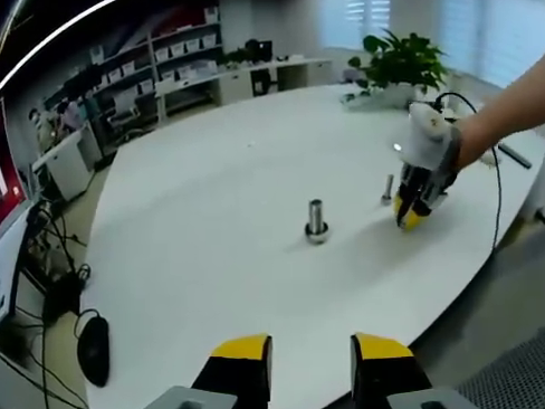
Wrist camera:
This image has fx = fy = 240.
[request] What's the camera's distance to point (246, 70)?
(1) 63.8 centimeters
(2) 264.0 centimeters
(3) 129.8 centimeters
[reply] (2) 264.0 centimeters
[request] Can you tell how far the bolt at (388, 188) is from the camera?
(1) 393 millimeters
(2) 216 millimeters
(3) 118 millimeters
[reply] (1) 393 millimeters
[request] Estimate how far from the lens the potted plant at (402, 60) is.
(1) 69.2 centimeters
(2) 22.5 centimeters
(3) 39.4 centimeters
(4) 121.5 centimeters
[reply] (1) 69.2 centimeters
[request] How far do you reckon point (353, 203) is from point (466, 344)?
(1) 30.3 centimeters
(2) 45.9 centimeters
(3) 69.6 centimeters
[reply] (1) 30.3 centimeters
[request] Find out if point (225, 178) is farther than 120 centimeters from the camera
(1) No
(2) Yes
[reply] (1) No
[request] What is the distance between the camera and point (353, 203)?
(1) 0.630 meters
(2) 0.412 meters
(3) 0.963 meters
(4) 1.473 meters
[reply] (2) 0.412 meters
